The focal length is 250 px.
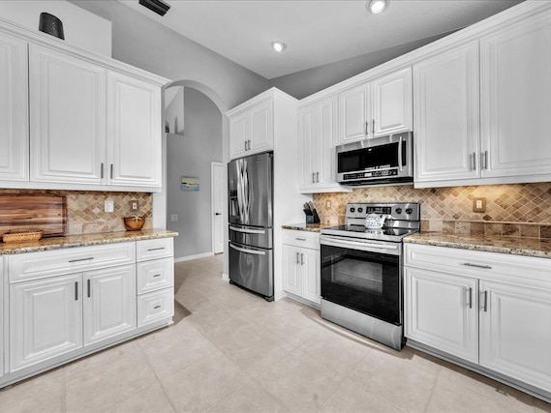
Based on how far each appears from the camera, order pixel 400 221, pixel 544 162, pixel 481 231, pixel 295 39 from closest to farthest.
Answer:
pixel 544 162 < pixel 481 231 < pixel 400 221 < pixel 295 39

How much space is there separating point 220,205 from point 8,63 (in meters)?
4.07

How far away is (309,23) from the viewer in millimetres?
2740

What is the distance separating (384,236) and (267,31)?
2699mm

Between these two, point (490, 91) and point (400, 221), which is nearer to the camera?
point (490, 91)

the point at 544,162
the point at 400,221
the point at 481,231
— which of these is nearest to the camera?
the point at 544,162

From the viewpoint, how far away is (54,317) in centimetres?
187

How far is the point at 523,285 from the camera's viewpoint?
4.73 feet

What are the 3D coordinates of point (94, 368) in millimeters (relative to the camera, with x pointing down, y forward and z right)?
(1195, 1868, -1325)

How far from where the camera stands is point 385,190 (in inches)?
108

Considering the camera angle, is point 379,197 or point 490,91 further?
point 379,197

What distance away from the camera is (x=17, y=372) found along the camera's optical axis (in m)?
1.75

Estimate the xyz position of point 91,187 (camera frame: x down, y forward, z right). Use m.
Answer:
(-0.17, 2.26, -1.63)

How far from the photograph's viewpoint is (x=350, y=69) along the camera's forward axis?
3.29m

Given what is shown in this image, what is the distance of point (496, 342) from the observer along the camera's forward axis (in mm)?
1549

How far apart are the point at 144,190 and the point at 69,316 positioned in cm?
121

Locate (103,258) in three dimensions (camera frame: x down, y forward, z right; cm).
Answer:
(43, 207, -140)

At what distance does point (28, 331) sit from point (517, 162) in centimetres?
364

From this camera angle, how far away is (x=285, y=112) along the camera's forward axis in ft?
10.2

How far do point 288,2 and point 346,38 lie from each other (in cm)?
84

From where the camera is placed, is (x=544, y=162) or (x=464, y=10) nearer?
(x=544, y=162)

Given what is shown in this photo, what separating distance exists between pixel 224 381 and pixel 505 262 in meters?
2.01

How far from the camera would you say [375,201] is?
9.22 feet
